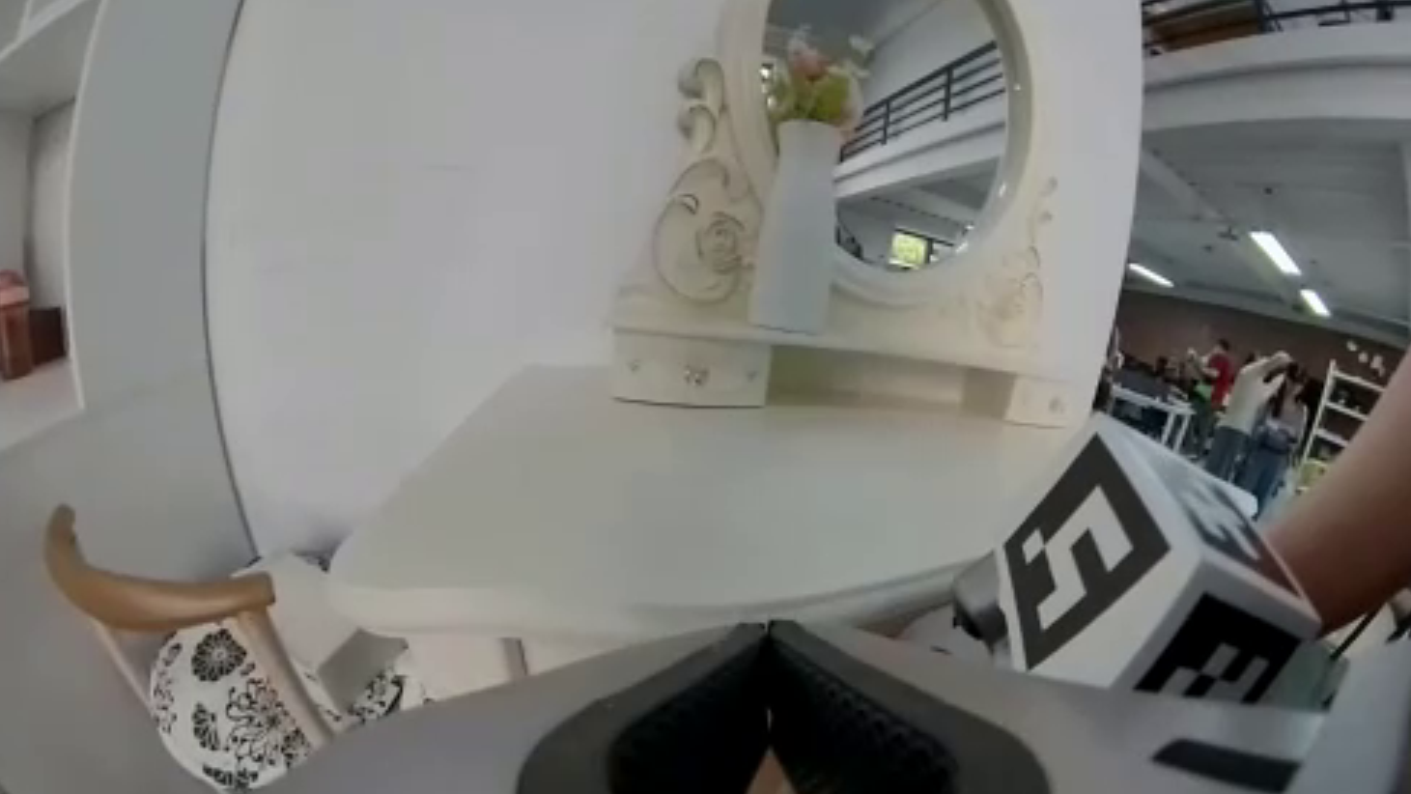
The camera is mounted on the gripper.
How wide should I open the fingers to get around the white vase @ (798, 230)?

8.0 centimetres

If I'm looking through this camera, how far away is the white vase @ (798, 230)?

47.0 centimetres

